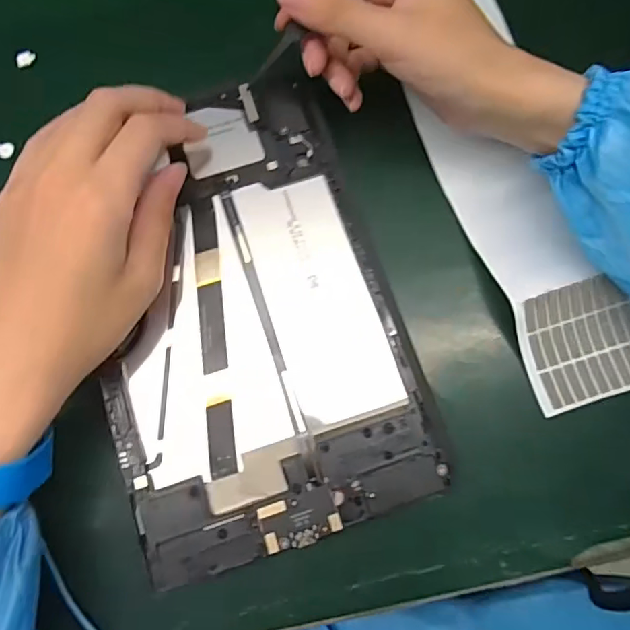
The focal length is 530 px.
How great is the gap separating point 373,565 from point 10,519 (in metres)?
0.175

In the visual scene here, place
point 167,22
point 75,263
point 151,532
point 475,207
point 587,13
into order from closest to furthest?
1. point 75,263
2. point 151,532
3. point 475,207
4. point 587,13
5. point 167,22

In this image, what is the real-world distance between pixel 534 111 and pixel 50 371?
0.253m

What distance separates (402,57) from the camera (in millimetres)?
260

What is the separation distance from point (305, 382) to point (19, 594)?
0.152 meters

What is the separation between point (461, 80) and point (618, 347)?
0.560 ft

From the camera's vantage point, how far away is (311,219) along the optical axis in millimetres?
290

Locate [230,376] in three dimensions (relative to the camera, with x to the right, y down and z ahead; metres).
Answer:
(-0.043, 0.031, 0.271)

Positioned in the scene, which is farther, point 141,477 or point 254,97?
point 254,97

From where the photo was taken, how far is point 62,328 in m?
0.213

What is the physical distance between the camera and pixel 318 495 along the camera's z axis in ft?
0.857

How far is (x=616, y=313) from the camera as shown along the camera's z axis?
1.026 feet

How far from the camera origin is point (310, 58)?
27.4 centimetres

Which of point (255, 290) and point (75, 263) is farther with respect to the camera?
point (255, 290)

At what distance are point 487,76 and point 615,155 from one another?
0.069 metres

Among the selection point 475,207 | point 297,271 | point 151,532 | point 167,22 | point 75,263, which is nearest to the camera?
point 75,263

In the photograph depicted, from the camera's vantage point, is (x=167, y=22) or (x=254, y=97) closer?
(x=254, y=97)

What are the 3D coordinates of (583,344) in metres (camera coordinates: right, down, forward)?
(0.148, 0.016, 0.311)

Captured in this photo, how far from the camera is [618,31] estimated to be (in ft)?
1.660

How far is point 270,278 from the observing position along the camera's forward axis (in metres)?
0.282

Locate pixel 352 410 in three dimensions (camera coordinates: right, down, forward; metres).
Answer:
(0.018, 0.047, 0.272)

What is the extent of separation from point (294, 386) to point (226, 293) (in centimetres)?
6.0

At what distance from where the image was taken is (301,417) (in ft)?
0.879
